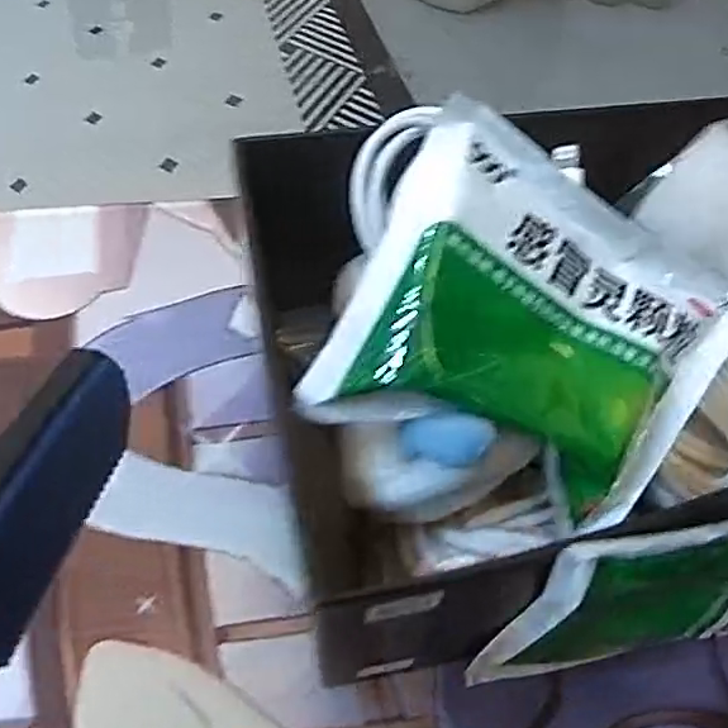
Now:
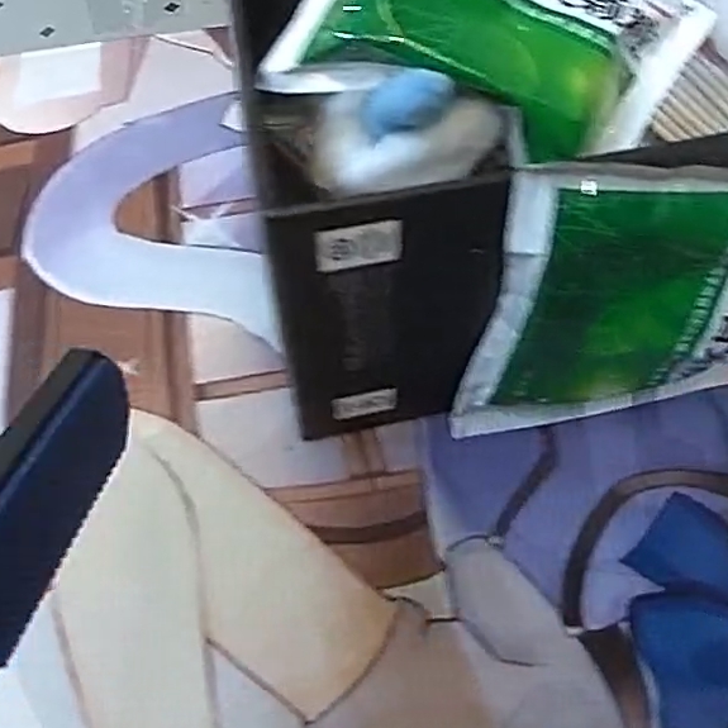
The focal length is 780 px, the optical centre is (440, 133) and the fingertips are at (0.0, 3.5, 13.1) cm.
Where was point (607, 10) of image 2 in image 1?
[650, 322]
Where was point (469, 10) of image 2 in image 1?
[514, 341]
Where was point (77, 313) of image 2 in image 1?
[91, 541]
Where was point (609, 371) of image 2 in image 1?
[618, 645]
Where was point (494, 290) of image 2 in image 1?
[521, 606]
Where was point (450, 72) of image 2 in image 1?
[493, 418]
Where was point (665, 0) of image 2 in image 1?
[707, 294]
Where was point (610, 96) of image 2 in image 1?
[646, 412]
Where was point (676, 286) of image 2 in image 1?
[692, 601]
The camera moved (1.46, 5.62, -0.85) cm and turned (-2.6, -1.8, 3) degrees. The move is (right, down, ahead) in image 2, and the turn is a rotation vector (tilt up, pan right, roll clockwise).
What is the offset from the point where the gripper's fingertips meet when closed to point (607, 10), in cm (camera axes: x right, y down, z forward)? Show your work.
In image 1: (650, 322)
Lens distortion: small
With the camera's turn undone = (650, 322) rotated by (2.6, 1.8, -3) degrees = (683, 275)
Shift in y = 275 − 10 = 265 px
Pixels from centre = 275 − 133 = 142 px
Depth = (focal length × move down − pixels from centre × move ahead) / shift = (780 × 5.62 − 142 × (-0.85)) / 265 = (4383.6 − (-120.7)) / 265 = 4504.3 / 265 = 17.0 cm
Right of the camera = (x − centre x) × depth / focal length = (607 − 440) × 17.0 / 780 = 3.6 cm
Down from the camera = (y − centre y) × depth / focal length = (10 − 133) × 17.0 / 780 = -2.7 cm
Offset = (right, down, depth) − fingertips = (3.6, -2.7, 17.0) − (0.0, 3.5, 13.1) = (3.6, -6.2, 3.9) cm
Between the fingers? no
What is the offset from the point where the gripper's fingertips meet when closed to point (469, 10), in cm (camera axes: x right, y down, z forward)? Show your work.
In image 1: (514, 341)
Lens distortion: small
With the camera's turn undone = (514, 341) rotated by (2.6, 1.8, -3) degrees = (548, 299)
Shift in y = 299 − 10 = 289 px
Pixels from centre = 299 − 133 = 166 px
Depth = (focal length × move down − pixels from centre × move ahead) / shift = (780 × 5.62 − 166 × (-0.85)) / 289 = (4383.6 − (-141.1)) / 289 = 4524.7 / 289 = 15.7 cm
Right of the camera = (x − centre x) × depth / focal length = (469 − 440) × 15.7 / 780 = 0.6 cm
Down from the camera = (y − centre y) × depth / focal length = (10 − 133) × 15.7 / 780 = -2.5 cm
Offset = (right, down, depth) − fingertips = (0.6, -2.5, 15.7) − (0.0, 3.5, 13.1) = (0.6, -6.0, 2.6) cm
Between the fingers? no
